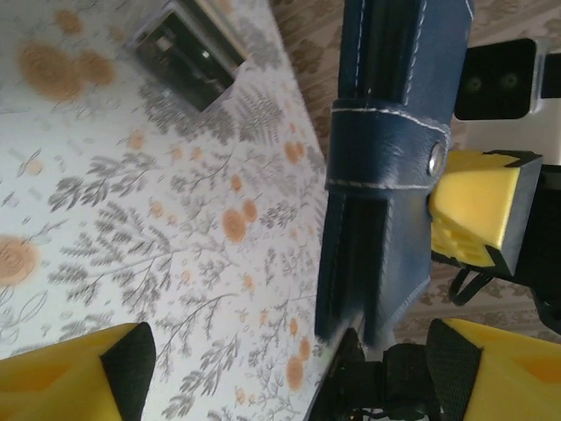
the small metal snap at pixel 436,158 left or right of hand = Right
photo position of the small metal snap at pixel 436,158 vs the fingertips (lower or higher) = Higher
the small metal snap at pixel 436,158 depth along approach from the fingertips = 4.2 cm
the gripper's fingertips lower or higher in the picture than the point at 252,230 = Lower
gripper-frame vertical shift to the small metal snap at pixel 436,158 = 3.8 cm up
